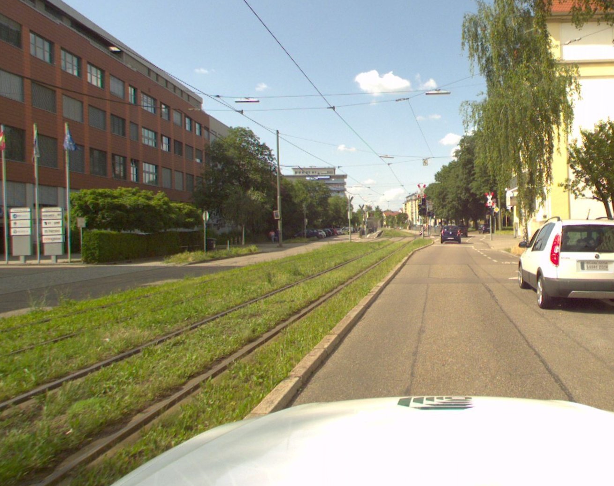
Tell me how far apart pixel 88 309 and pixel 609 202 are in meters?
22.9

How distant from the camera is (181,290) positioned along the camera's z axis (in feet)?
42.1

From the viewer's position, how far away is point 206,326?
25.5 ft

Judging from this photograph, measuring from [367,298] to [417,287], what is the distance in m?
2.04

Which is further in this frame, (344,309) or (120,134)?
(120,134)

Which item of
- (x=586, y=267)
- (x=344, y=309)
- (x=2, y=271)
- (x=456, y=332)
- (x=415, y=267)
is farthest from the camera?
(x=2, y=271)

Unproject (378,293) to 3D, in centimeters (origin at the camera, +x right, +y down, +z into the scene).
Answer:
(164, 112, 1006)

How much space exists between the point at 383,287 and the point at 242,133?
49.1 meters

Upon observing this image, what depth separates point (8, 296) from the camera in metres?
16.0

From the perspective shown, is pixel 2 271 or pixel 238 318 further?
pixel 2 271

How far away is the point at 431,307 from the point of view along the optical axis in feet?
26.4

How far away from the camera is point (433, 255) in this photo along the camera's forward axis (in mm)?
22185

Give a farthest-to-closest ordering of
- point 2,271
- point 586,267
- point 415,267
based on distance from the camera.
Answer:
point 2,271
point 415,267
point 586,267

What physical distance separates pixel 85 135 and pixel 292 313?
48734 mm

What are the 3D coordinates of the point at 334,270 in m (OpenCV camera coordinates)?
(1.10, 0.96, 15.97)

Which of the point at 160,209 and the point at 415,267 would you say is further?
the point at 160,209

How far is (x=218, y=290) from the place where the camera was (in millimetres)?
11494

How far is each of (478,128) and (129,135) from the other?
47.7 m

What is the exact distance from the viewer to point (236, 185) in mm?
53334

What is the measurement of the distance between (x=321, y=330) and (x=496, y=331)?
2442 millimetres

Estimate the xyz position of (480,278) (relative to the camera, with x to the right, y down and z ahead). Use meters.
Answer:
(4.80, 1.01, 11.88)

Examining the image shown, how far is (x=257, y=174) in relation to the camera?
54.5 metres

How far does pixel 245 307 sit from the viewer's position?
30.2 feet
